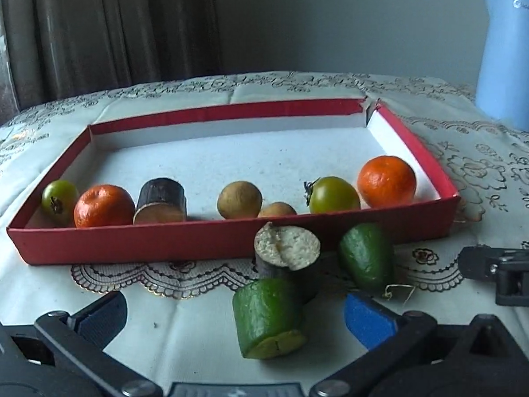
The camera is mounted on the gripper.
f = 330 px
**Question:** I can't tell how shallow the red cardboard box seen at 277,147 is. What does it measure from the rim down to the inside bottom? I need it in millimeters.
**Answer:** 32

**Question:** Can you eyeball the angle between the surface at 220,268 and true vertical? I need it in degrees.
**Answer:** 90

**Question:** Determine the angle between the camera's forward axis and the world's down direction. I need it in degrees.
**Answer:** 55

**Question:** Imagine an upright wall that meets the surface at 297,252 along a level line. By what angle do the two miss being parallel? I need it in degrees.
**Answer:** 89

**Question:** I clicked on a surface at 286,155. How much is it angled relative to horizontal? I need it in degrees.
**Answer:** 2

